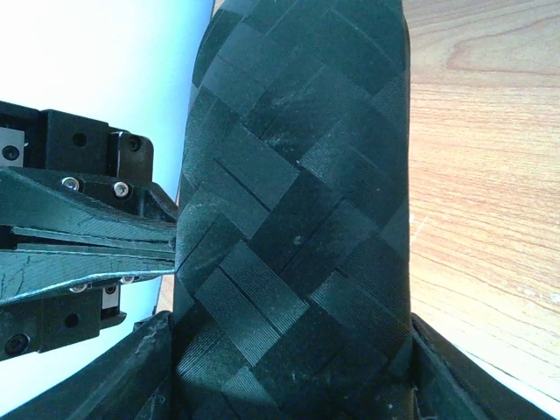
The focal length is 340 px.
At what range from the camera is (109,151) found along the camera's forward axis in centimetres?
16.2

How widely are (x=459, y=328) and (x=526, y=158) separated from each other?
0.455 ft

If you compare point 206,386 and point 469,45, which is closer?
point 206,386

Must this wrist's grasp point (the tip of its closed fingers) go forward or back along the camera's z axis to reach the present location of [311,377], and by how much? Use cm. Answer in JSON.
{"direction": "back", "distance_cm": 2.8}

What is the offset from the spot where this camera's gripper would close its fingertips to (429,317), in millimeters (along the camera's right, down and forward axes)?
(125, 59, 192)

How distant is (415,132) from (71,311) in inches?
11.42

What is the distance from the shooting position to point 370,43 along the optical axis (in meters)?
0.076

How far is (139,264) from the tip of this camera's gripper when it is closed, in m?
0.050

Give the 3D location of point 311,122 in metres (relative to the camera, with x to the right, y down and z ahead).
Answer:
(0.007, -0.018, 0.073)

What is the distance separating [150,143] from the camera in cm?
17.4

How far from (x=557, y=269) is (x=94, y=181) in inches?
11.11

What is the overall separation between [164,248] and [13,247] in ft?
0.191

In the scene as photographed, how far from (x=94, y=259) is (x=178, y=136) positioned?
0.592m

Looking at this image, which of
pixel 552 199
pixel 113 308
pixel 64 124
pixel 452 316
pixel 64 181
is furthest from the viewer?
pixel 452 316

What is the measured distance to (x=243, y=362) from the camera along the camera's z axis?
2.81 inches

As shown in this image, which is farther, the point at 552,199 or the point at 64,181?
the point at 552,199

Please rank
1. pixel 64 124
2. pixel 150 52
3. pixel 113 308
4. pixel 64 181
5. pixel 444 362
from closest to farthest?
1. pixel 444 362
2. pixel 64 181
3. pixel 64 124
4. pixel 113 308
5. pixel 150 52

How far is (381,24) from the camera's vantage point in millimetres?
77

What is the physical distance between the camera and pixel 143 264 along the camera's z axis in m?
0.108

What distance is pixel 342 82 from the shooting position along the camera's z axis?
7.4 cm

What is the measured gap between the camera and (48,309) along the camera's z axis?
13.8cm

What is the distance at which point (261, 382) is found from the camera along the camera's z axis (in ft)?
0.230

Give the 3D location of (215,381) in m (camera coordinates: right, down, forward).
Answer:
(-0.014, 0.037, 0.073)

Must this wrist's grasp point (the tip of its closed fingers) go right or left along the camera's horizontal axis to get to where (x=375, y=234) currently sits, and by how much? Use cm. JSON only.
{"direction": "right", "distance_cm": 1.8}

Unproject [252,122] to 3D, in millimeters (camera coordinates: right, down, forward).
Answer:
(-6, -19, 78)

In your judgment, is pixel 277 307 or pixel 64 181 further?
pixel 64 181

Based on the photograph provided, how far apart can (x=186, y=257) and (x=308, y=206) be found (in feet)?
0.104
